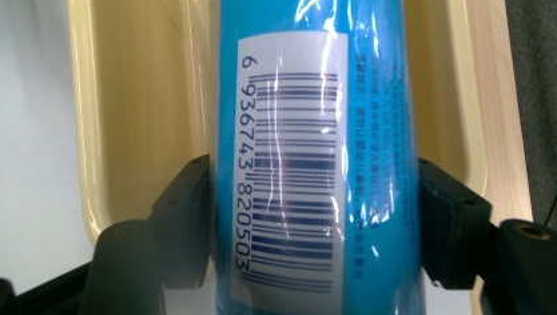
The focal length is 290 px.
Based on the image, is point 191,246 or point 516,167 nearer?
point 191,246

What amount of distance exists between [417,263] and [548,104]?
1.390 m

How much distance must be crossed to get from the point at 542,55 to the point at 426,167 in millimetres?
1396

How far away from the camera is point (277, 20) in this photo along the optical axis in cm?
6.5

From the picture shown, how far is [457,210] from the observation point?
68 mm

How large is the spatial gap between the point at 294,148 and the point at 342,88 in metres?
0.017

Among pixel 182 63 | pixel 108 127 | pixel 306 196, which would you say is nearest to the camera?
pixel 306 196

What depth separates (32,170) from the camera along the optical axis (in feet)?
0.834

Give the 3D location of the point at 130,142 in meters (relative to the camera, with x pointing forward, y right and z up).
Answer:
(0.135, -0.069, 0.007)

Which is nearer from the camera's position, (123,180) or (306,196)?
(306,196)

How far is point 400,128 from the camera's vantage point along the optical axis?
0.070 metres

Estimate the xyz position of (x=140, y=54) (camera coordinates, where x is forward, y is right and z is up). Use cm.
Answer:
(15.6, -7.4, 5.6)

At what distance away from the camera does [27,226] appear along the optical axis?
0.831 feet

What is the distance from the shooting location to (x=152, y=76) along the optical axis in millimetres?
172

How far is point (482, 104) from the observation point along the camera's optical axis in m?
0.323

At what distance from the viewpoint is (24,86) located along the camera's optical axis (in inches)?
10.01

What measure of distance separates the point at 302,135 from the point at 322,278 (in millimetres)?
32

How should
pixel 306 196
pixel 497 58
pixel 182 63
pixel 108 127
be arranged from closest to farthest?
1. pixel 306 196
2. pixel 108 127
3. pixel 182 63
4. pixel 497 58

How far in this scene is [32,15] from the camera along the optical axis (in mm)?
256

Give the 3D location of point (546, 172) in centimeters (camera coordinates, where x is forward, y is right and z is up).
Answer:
(105.6, 98.8, -5.7)

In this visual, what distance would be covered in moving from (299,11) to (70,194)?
0.278 metres

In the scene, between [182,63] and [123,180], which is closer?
[123,180]

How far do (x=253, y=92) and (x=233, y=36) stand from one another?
0.049 feet
